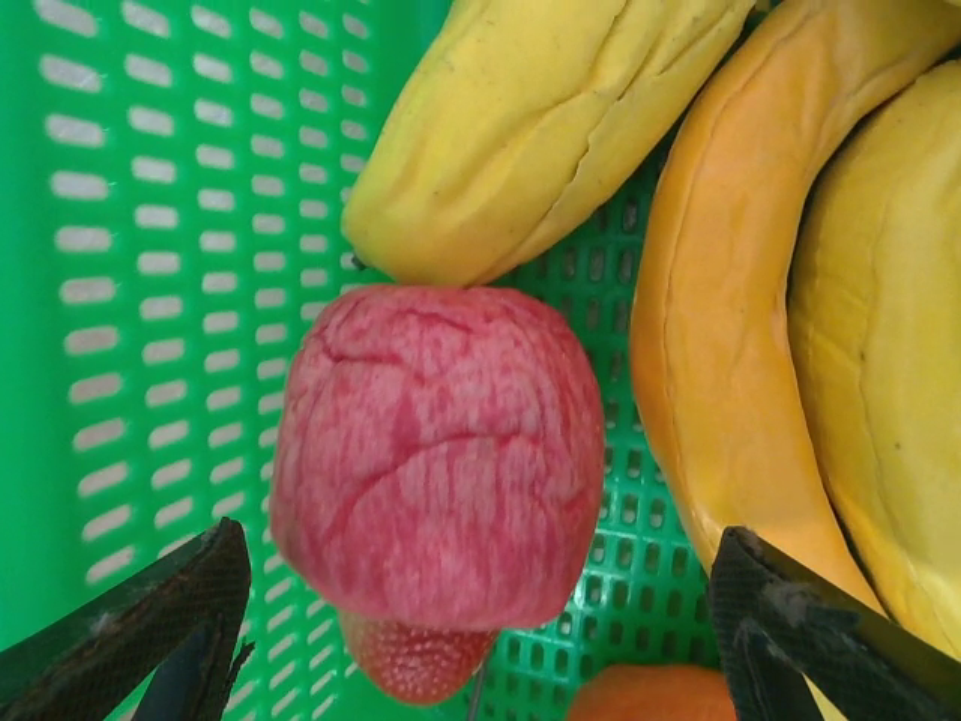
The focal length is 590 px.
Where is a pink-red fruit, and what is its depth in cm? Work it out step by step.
Position in the image: (436, 451)
Edges: (421, 627), (459, 291)
Size in pixels = √((459 - 421)² + (627 - 291)²) = 338 px
Physical size ≈ 5.6 cm
Depth = focal length · physical size / size in pixels = 590 · 5.6 / 338 = 9.8 cm
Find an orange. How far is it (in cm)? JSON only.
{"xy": [646, 694], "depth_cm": 13.6}
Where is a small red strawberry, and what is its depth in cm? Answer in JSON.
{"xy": [413, 664], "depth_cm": 11.6}
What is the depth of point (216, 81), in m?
0.098
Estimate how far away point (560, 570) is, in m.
0.098
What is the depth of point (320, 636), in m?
0.146
